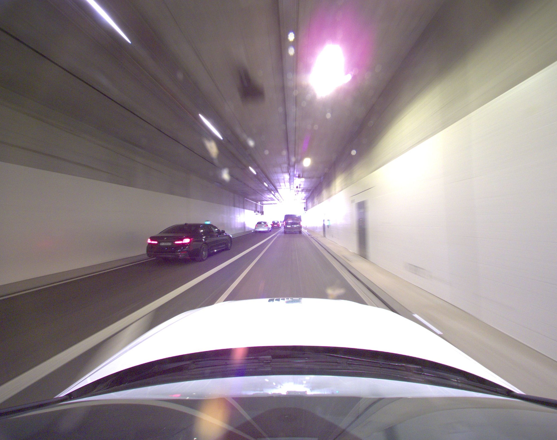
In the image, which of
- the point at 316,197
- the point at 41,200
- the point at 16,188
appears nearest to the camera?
the point at 16,188

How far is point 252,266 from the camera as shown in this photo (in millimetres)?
7162

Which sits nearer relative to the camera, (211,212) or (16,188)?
(16,188)

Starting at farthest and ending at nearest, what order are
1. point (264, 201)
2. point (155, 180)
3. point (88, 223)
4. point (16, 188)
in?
point (264, 201) → point (155, 180) → point (88, 223) → point (16, 188)

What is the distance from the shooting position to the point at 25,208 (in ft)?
18.4

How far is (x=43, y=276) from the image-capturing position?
5.95m

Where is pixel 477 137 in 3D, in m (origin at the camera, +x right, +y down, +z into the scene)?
(2.79, -1.15, 2.98)

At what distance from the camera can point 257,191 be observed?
25.0 m

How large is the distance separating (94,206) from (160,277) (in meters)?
4.07

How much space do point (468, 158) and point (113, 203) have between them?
35.3 ft

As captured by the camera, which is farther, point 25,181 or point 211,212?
point 211,212

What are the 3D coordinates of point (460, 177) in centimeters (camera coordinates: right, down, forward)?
(283, -64, 331)

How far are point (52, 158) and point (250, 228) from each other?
25.7 m

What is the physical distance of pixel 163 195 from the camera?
11.3 m

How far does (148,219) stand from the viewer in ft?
33.3

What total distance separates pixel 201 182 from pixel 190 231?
30.4 feet

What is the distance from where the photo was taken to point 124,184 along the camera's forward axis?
8801 mm

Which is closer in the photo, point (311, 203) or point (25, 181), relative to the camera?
point (25, 181)

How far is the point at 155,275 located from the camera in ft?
20.6

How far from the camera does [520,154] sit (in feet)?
7.94

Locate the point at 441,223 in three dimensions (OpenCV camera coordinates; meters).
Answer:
(2.90, 0.08, 3.78)

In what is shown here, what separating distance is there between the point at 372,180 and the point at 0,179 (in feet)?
33.2

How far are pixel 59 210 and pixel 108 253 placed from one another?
223 cm
